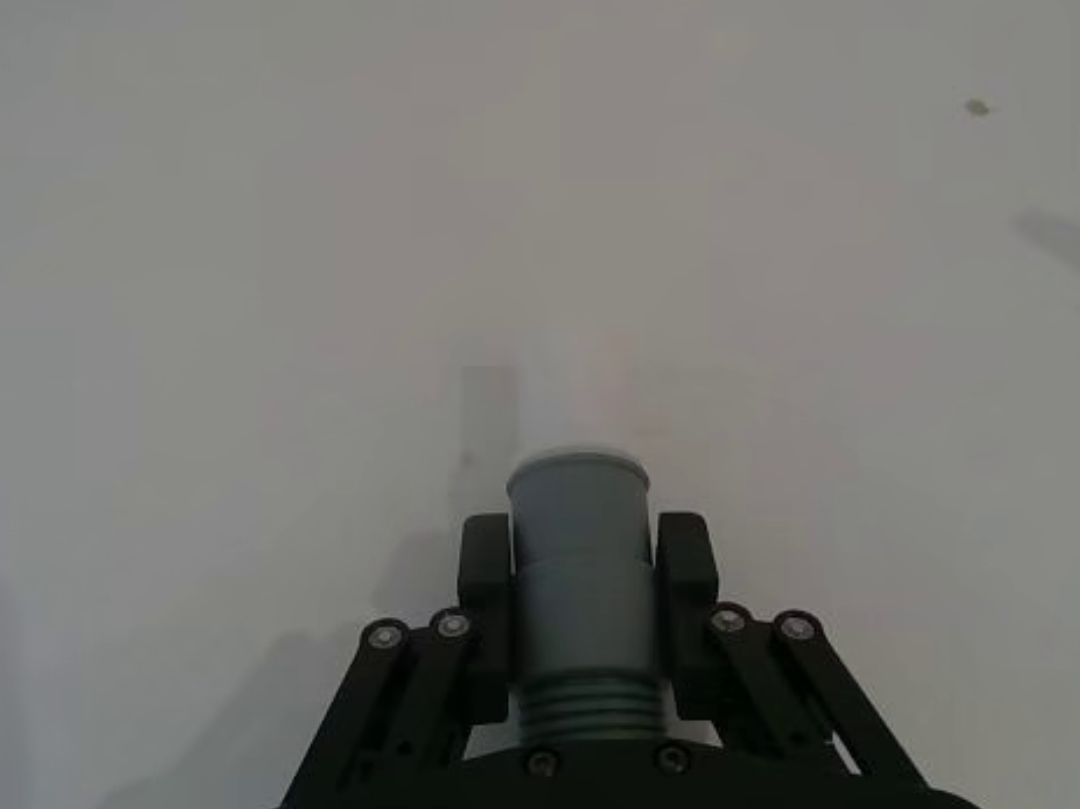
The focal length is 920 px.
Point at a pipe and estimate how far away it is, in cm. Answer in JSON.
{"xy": [579, 535], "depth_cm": 15.9}
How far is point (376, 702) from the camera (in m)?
0.136
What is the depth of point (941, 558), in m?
0.186
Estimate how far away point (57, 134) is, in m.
0.212
